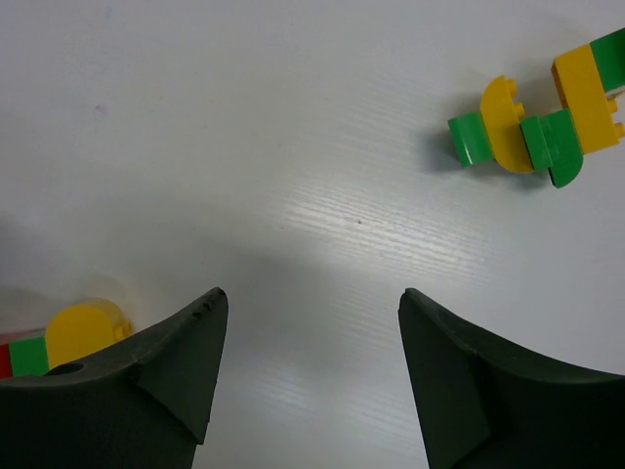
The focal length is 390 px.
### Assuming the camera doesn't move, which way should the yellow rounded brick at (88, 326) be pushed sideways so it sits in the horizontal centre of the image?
right

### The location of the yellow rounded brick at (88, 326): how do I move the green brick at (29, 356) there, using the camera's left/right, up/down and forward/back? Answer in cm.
3.5 cm right; 1.8 cm up; 0.2 cm forward

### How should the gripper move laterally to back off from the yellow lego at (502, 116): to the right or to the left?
left

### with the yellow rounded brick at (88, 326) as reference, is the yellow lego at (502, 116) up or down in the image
up

